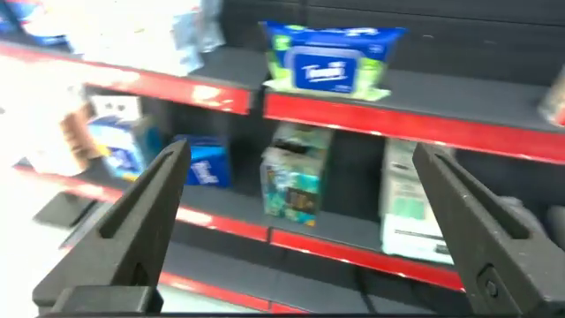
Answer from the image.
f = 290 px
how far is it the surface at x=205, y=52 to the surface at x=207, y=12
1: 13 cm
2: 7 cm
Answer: 2
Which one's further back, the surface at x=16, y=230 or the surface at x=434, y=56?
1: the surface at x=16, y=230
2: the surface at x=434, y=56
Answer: 1
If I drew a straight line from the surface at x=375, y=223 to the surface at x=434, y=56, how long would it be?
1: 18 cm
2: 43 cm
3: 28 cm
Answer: 2
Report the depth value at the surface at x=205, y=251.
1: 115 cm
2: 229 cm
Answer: 1
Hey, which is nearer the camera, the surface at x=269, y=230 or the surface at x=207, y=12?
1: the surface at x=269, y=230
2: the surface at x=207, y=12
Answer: 2
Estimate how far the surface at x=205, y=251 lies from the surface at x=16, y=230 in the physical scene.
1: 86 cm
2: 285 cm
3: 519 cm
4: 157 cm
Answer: 4
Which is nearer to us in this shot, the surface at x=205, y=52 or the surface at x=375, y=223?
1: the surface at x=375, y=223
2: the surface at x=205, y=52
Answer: 2
